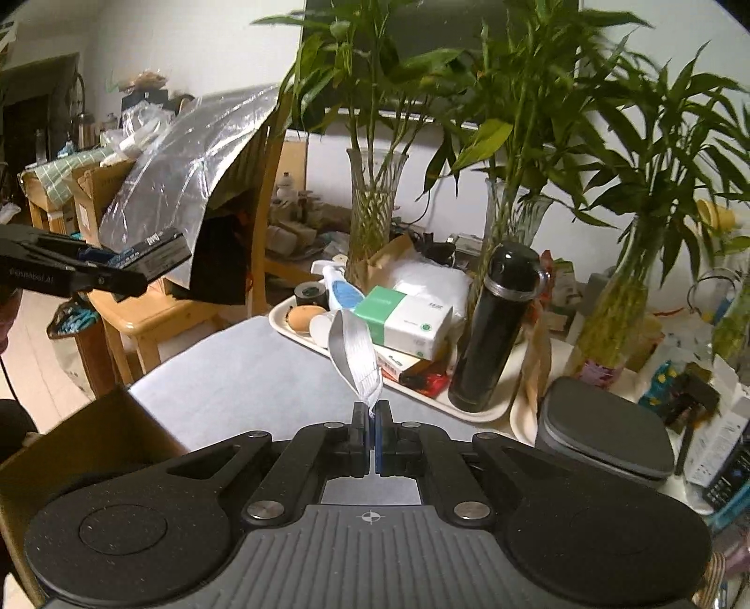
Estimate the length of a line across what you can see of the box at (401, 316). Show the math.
Actual span ~ 8.9 cm
Edges: (392, 349), (408, 295)
Apparent span = sqrt((408 - 392)**2 + (349 - 295)**2) = 56 px
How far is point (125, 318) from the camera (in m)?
0.615
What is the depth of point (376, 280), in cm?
62.0
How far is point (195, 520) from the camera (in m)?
0.049
